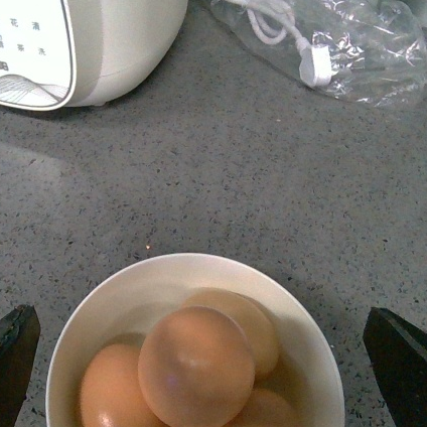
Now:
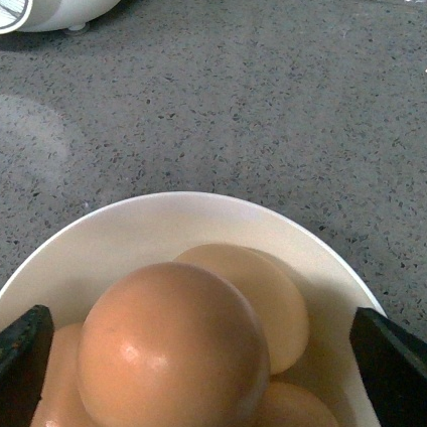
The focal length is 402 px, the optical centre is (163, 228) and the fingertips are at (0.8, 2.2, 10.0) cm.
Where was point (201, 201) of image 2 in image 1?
[206, 260]
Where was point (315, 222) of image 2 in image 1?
[285, 273]
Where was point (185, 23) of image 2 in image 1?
[187, 106]
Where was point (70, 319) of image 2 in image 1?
[106, 343]
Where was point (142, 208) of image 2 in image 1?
[165, 265]
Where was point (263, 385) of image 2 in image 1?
[252, 381]
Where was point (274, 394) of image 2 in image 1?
[256, 394]
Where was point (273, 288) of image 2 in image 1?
[256, 323]
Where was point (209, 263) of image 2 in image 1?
[216, 305]
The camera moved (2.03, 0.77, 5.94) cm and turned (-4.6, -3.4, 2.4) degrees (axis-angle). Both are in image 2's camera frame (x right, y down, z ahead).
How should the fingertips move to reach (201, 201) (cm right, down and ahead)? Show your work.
Same point in image 1: (206, 260)
Lens distortion: small
Without the rotation = (206, 260) rotated by (4.6, 3.4, -2.4) degrees = (231, 225)
Shift in x = 231 − 201 = 30 px
Pixels from centre = 231 − 163 = 68 px
Depth = (focal length × move right − pixels from centre × move ahead) ÷ shift = (402 × 2.03 − 68 × 5.94) ÷ 30 = (816.06 − 403.92) ÷ 30 = 412.14 ÷ 30 = 13.7 cm
Right of the camera = (x − centre x) × depth ÷ focal length = (201 − 163) × 13.7 ÷ 402 = 1.3 cm
Down from the camera = (y − centre y) × depth ÷ focal length = (201 − 228) × 13.7 ÷ 402 = -0.9 cm
Offset = (right, down, depth) − fingertips = (1.3, -0.9, 13.7) − (0.8, 2.2, 10.0) = (0.5, -3.1, 3.7) cm
Between the fingers? no
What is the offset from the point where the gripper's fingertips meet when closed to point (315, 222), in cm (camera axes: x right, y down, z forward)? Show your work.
Same point in image 1: (285, 273)
Lens distortion: small, but the shift is too small to rely on once the turn is undone
Depth by eye ≈ 18.3 cm
Right of the camera = (x − centre x) × depth ÷ focal length = (315 − 163) × 18.3 ÷ 402 = 6.9 cm
Down from the camera = (y − centre y) × depth ÷ focal length = (222 − 228) × 18.3 ÷ 402 = -0.3 cm
Offset = (right, down, depth) − fingertips = (6.9, -0.3, 18.3) − (0.8, 2.2, 10.0) = (6.1, -2.5, 8.3) cm
Between the fingers? no
